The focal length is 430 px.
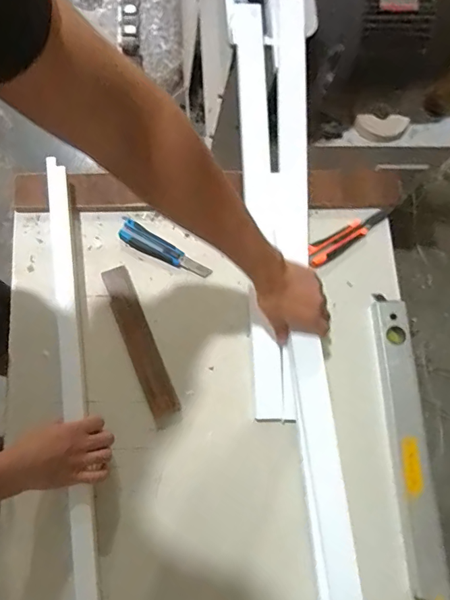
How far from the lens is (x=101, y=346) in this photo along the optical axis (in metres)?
0.701

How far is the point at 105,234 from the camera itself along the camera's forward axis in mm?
758

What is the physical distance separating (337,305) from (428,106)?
0.802 m

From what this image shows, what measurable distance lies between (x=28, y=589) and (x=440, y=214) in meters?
1.897

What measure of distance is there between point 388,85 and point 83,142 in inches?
32.95

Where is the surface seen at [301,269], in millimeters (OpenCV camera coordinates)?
(105, -38, 665)

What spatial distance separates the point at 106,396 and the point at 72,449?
4.66 inches

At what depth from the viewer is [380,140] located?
1238 mm

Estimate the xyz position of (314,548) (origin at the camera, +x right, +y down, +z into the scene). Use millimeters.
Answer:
(130, 376, 626)

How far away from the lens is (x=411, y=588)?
0.649 metres

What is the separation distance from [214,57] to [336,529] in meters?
1.233

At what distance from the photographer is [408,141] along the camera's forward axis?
128.9cm

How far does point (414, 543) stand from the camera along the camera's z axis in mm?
669

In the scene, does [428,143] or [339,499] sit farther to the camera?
[428,143]

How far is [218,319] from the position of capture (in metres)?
0.750

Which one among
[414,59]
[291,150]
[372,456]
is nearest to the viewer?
[372,456]

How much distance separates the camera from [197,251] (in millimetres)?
775

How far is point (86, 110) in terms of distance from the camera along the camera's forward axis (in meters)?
0.385

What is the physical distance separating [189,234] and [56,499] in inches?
20.76

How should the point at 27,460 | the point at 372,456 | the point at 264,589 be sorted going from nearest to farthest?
the point at 27,460
the point at 264,589
the point at 372,456

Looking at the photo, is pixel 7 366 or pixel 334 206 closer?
pixel 7 366

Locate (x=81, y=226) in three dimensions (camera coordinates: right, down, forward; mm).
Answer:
(-264, -129, 761)
